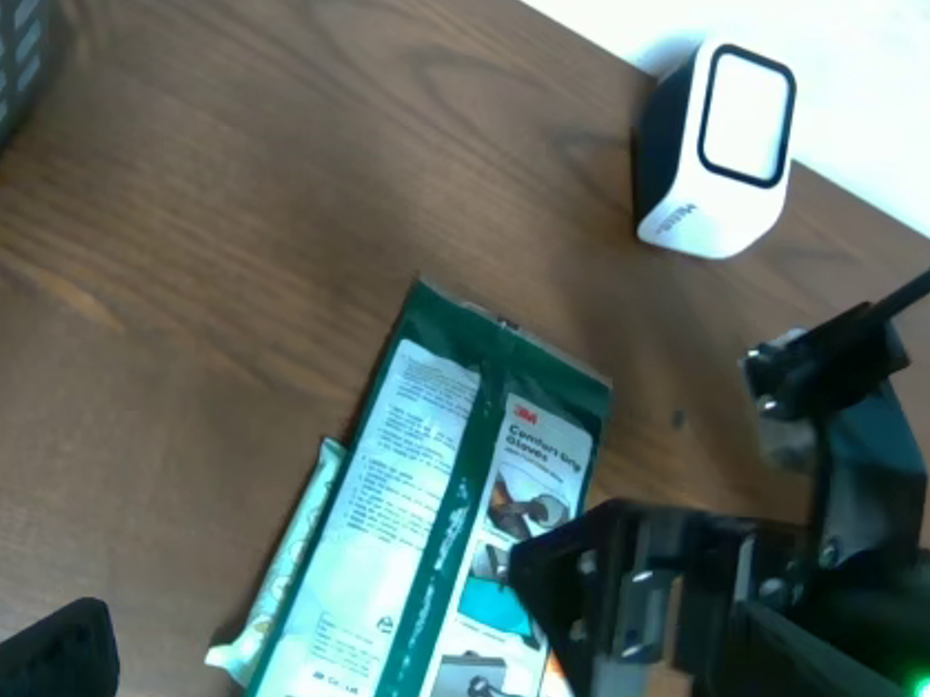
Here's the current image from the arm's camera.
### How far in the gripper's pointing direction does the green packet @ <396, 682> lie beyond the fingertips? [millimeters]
163 millimeters

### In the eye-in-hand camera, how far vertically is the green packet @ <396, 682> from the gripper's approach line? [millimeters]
down 193 millimeters

